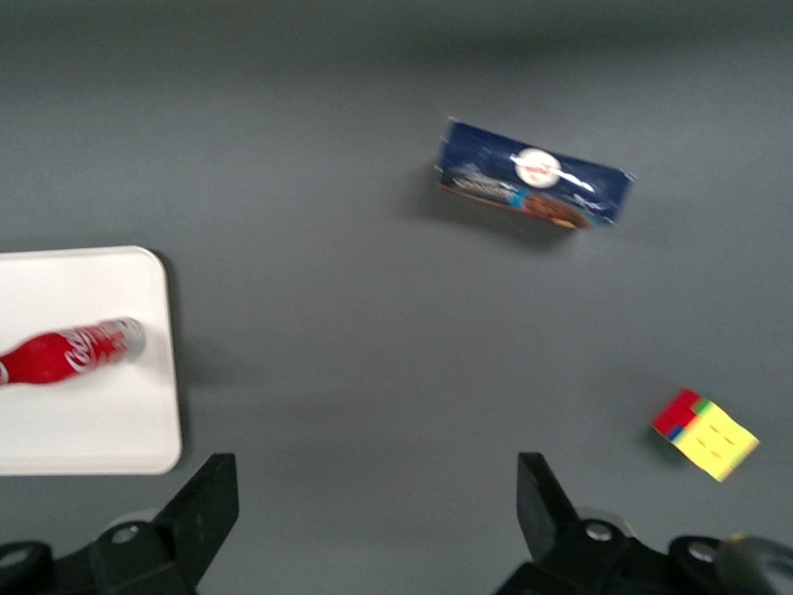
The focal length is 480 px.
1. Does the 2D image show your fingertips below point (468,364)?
yes
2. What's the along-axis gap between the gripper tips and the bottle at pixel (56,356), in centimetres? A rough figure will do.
~27 cm
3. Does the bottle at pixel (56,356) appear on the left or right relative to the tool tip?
left
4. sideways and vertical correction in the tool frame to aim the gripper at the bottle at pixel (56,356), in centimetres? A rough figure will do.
left 31 cm; down 4 cm
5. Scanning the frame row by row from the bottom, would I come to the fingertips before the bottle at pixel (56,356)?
yes
